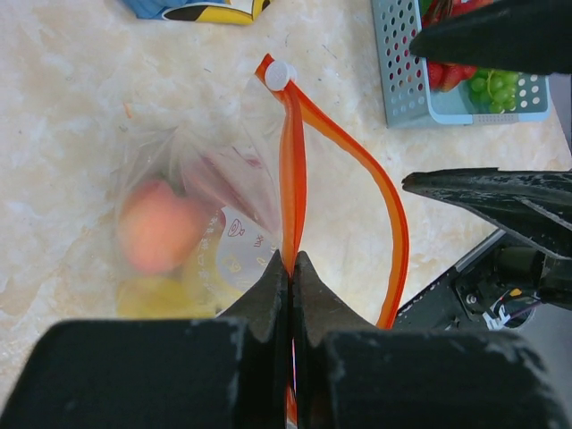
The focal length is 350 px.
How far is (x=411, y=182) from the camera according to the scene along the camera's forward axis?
5.04 inches

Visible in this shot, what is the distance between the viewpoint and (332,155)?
16.51 inches

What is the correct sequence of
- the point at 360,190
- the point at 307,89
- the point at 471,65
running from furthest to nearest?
1. the point at 360,190
2. the point at 307,89
3. the point at 471,65

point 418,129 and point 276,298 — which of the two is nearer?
point 276,298

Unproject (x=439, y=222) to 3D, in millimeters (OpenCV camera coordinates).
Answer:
(206, 10, 482)

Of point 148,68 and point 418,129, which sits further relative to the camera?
point 418,129

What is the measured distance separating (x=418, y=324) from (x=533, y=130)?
1.228ft

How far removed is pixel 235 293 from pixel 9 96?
26.8cm

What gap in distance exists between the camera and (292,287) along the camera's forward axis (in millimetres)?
106

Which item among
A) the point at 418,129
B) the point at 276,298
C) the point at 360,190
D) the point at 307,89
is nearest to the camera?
the point at 276,298

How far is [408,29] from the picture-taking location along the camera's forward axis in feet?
1.243

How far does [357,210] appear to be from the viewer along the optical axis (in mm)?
432

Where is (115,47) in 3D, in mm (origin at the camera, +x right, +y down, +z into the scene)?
(-168, -160, 331)

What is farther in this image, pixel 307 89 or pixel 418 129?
pixel 418 129

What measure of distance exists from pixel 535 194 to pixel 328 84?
0.345 meters

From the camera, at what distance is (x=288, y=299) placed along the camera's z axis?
97 millimetres

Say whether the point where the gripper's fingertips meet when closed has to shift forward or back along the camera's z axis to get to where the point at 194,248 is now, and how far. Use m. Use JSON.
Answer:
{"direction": "forward", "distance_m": 0.199}

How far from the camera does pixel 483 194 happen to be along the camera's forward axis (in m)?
0.118

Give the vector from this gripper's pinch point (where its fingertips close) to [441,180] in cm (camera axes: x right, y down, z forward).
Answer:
(5.2, -3.1, -2.8)

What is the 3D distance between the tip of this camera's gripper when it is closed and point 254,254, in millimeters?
219

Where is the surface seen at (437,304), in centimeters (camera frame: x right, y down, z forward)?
(20.1, 12.2, 47.5)

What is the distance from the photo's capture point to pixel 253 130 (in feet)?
1.243

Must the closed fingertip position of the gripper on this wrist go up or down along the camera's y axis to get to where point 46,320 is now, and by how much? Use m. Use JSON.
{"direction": "down", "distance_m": 0.075}

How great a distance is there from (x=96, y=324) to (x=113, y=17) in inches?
15.26

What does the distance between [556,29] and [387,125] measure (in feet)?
1.084

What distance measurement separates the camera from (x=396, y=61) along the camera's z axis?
1.340 feet

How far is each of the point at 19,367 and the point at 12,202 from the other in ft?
0.472
